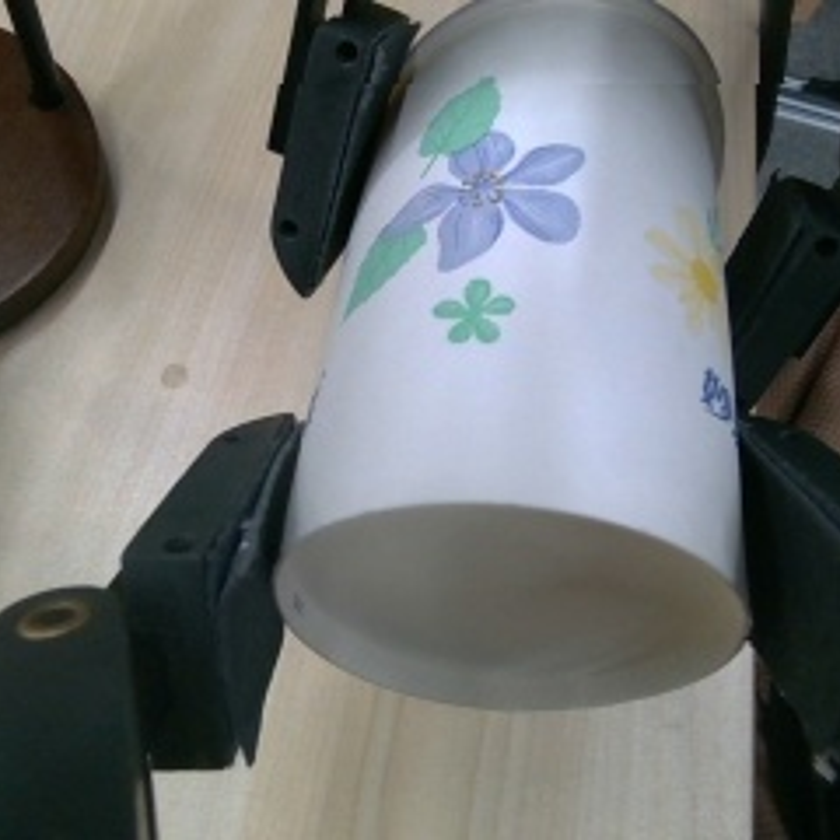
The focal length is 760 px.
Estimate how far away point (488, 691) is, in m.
0.09
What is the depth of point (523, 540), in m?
0.07
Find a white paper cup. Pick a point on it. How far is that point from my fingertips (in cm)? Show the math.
Where the fingertips would meet: at (499, 470), depth ≈ 11.4 cm
White paper cup: at (509, 575), depth ≈ 7.0 cm
Forward = object depth - fingertip depth = 7.0 - 11.4 = -4.4 cm
Right of the fingertips ≈ -0.3 cm
Down from the fingertips ≈ 0.7 cm
Straight-line distance = √(forward² + right² + down²) = √((-4.4)² + (-0.3)² + 0.7²) = 4.5 cm
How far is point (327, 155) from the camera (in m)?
0.11
